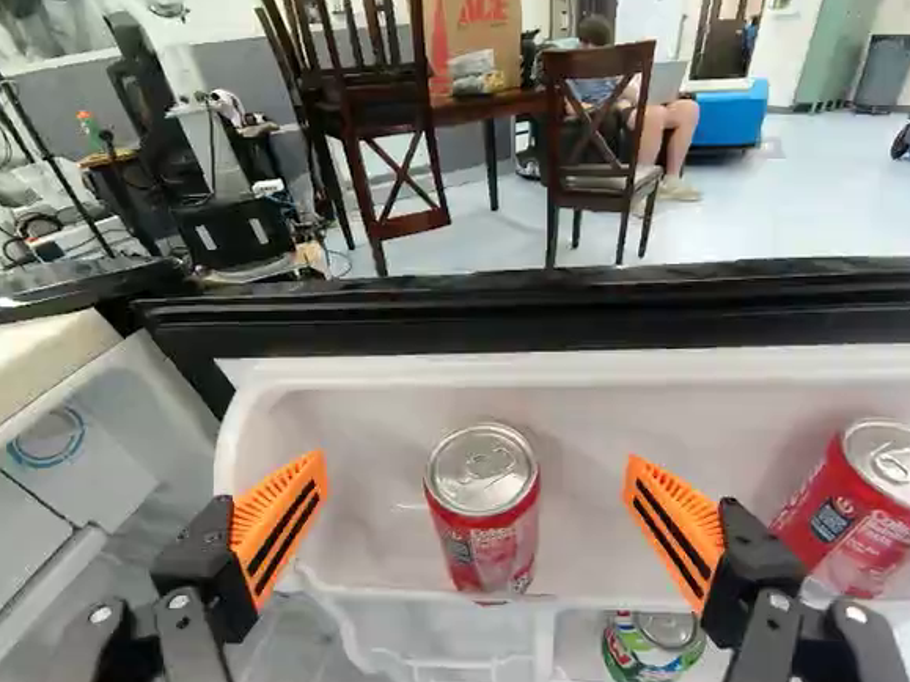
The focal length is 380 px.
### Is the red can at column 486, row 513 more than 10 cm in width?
nope

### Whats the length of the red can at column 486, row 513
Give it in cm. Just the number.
9.2

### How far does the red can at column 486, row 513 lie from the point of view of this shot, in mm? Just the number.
161

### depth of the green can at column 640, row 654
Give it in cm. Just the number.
27.6

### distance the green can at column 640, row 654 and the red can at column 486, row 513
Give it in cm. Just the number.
22.0

